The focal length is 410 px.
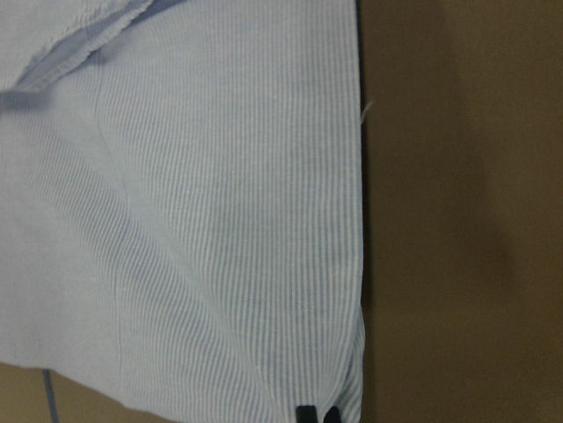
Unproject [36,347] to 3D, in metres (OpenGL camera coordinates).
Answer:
(-0.179, -0.100, -0.294)

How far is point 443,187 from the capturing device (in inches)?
6.89

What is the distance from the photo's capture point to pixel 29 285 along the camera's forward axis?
0.288 metres

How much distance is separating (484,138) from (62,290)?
0.871ft

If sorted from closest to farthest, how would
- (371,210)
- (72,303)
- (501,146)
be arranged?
(501,146)
(371,210)
(72,303)

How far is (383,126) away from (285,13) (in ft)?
0.223

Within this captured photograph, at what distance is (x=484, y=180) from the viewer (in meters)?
0.169

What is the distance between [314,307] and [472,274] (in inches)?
2.74

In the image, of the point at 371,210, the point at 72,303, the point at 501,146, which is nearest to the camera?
the point at 501,146

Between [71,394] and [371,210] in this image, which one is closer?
[371,210]

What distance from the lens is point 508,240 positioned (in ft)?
0.550

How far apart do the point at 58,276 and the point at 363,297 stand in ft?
0.669

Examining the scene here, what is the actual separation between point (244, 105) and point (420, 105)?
3.13 inches

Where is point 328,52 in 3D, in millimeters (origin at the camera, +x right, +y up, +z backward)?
(20, 70, -181)

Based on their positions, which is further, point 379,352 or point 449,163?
point 379,352

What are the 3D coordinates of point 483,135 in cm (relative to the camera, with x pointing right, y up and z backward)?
(8.3, 3.1, -16.8)

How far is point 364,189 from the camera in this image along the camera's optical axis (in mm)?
186

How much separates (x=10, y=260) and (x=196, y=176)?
186mm

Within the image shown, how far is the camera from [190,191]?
0.204m

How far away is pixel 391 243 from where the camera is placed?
0.186 metres

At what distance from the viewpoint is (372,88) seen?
0.180 meters

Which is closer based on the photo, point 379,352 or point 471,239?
point 471,239

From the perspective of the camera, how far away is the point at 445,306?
0.593 feet
